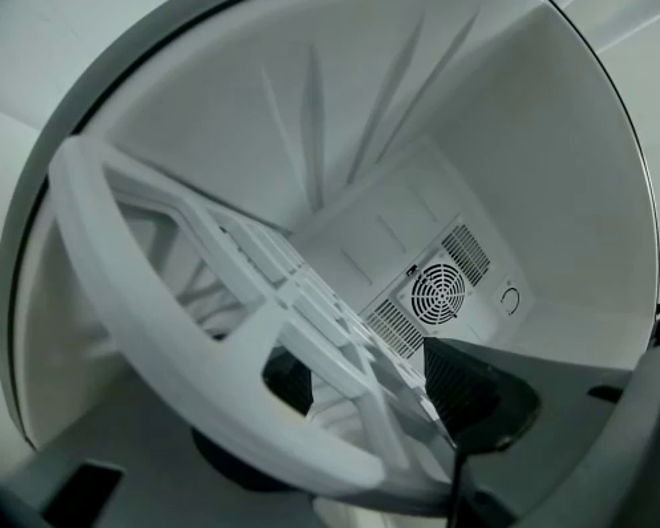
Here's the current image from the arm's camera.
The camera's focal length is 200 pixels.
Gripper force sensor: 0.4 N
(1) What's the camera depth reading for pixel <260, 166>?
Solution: That's 64 mm.
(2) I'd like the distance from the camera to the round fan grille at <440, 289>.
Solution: Somewhere near 230 mm.
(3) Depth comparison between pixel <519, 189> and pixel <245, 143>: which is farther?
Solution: My answer is pixel <519, 189>.
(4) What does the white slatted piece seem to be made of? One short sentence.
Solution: It seems to be made of plastic.
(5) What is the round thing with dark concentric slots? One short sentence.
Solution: It looks like a fan vent cover.
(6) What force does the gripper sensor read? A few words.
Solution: 0.4 N
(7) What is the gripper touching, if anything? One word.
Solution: Shelf
